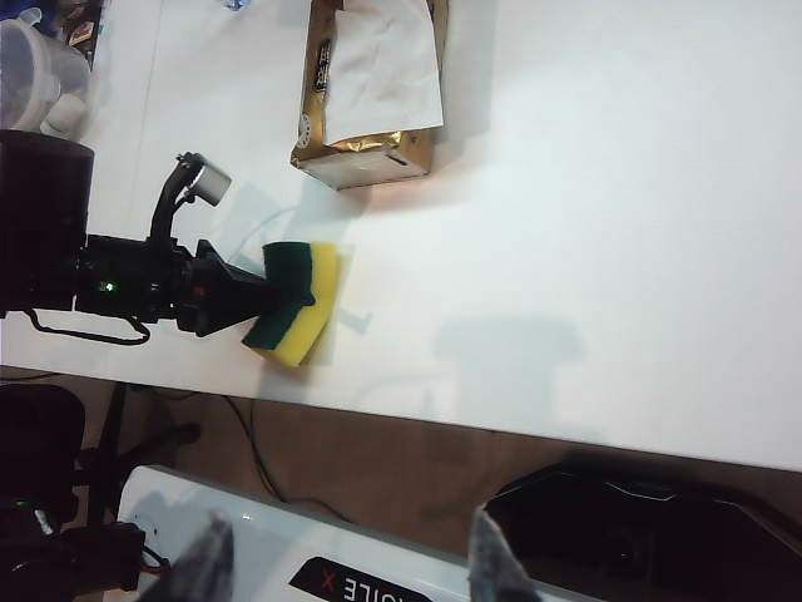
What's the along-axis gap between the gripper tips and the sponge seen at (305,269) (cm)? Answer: Roughly 34.5cm.
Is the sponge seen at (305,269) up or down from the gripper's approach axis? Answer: Down.
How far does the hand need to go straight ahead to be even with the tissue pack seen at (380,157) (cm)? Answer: Roughly 32.5cm.
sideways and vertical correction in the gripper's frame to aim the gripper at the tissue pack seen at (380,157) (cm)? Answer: Left: 1.7cm, down: 4.1cm.
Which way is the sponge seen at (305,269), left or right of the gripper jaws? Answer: Left.
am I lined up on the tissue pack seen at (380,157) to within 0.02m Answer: Nope.
